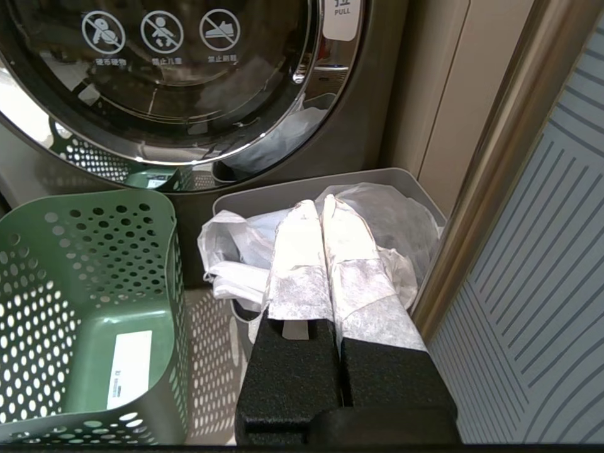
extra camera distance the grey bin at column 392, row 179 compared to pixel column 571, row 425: 45 centimetres
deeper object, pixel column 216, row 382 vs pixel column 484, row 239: pixel column 216, row 382
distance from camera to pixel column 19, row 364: 61 centimetres
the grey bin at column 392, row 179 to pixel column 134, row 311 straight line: 59 centimetres
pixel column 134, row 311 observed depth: 84 centimetres
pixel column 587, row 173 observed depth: 26 centimetres
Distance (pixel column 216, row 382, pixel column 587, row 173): 68 centimetres
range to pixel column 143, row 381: 75 centimetres
